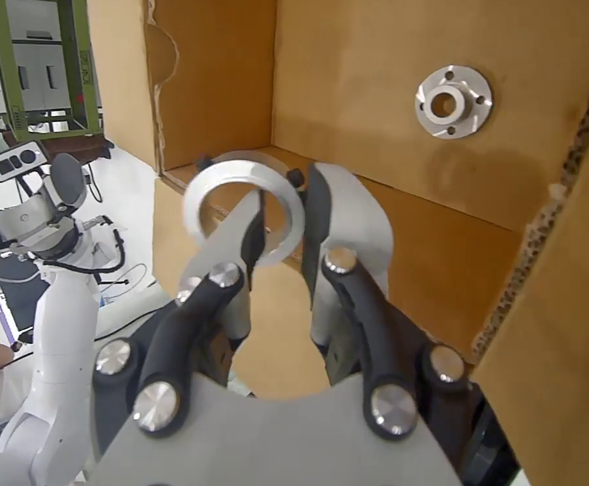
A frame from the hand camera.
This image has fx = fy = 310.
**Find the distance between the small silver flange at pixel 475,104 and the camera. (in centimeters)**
Around 22.3 centimeters.

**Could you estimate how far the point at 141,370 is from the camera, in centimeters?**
It's 7.2 centimeters away.

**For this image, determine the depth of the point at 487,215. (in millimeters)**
256 millimeters.

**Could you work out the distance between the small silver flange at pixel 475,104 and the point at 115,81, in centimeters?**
Estimated: 34.5 centimeters.

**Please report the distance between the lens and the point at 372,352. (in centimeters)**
I'd estimate 7.1 centimeters.

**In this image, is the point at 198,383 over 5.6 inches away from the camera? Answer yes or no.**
no

